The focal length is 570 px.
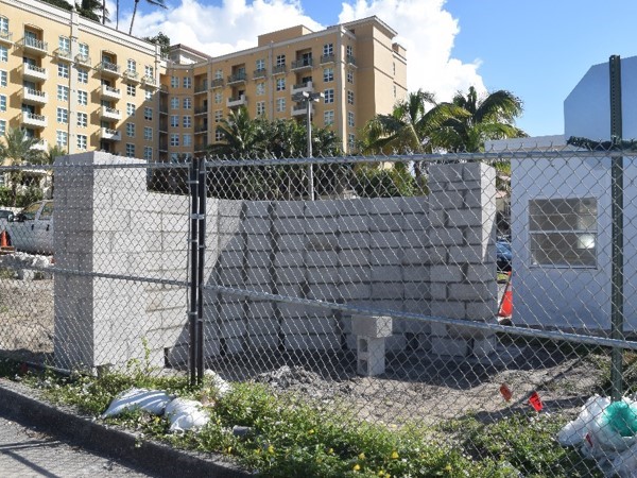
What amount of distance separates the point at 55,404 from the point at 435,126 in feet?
62.5

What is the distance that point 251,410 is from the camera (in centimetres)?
389

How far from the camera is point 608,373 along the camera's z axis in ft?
20.7

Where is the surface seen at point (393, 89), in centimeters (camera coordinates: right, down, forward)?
(745, -1485, 5706)

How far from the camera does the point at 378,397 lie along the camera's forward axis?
5.78 meters

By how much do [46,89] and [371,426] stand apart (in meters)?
52.5

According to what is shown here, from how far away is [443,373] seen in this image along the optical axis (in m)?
6.92

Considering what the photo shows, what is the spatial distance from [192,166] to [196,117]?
62.2 m

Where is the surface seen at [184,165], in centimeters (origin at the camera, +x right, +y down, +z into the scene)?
(-96, -53, 411)

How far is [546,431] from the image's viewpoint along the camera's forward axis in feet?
13.8

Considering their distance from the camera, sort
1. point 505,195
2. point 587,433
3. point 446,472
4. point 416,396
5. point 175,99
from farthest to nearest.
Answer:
1. point 175,99
2. point 505,195
3. point 416,396
4. point 587,433
5. point 446,472

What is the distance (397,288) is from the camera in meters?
7.83

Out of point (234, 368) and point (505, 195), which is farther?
point (505, 195)

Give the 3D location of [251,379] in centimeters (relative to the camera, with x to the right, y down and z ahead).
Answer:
(-72, 151, 616)

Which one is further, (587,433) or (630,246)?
(630,246)

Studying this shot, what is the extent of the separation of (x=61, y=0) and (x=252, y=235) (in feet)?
185

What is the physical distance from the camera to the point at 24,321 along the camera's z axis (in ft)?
26.7

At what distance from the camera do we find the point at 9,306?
9.10 m

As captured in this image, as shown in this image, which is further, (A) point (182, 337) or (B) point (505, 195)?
(B) point (505, 195)

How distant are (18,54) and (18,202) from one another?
1448 inches

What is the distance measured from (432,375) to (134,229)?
12.3 feet

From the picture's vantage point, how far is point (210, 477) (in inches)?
131

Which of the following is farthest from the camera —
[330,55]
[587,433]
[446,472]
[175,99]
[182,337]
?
[175,99]
